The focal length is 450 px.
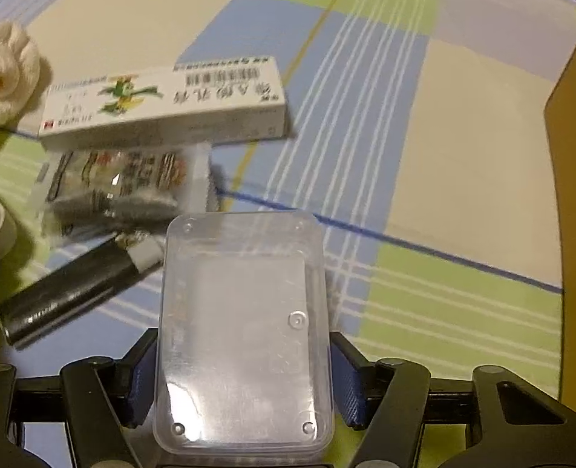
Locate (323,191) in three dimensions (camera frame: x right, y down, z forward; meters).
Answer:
(0.017, -0.021, 0.221)

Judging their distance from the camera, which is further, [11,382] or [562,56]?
[562,56]

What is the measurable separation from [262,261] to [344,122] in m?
0.13

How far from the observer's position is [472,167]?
23.6cm

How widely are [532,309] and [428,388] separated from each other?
0.14 metres

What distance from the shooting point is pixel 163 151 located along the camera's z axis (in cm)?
20.4

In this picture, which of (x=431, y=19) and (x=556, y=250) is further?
(x=431, y=19)

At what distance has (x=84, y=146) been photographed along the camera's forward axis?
207 mm

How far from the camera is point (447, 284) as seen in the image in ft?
0.66

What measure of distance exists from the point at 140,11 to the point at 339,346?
28.7 cm

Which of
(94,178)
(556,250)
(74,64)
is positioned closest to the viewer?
(94,178)

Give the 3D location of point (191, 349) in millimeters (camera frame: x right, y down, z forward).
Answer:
(-27, 33, 123)

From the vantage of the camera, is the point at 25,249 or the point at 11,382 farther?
the point at 25,249

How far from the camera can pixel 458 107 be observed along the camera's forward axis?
0.26m

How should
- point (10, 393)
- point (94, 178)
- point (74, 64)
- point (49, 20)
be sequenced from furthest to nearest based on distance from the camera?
1. point (49, 20)
2. point (74, 64)
3. point (94, 178)
4. point (10, 393)

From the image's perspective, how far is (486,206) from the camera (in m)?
0.22

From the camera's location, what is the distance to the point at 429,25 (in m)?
0.30

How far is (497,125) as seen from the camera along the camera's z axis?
25.5 cm

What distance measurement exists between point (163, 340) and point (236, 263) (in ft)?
0.10

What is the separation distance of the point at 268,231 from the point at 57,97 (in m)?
0.15

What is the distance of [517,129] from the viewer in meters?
0.25

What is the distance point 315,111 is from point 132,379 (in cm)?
19.0

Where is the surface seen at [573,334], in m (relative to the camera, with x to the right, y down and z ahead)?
(0.133, 0.046, 0.177)
